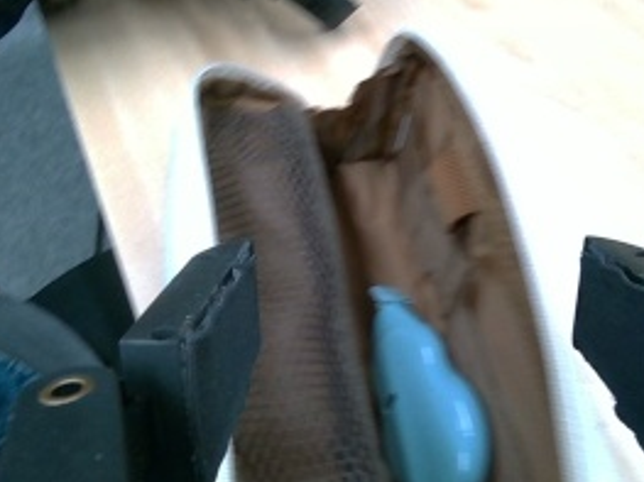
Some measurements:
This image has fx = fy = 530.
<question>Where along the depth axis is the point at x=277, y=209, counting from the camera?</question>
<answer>20.1 cm</answer>
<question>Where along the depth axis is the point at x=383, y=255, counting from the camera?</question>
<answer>25.0 cm</answer>
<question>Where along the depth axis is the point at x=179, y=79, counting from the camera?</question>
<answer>32.5 cm</answer>
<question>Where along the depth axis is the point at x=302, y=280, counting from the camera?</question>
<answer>19.2 cm</answer>
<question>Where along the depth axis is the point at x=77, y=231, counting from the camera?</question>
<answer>104.8 cm</answer>
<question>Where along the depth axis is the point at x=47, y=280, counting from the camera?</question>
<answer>100.8 cm</answer>
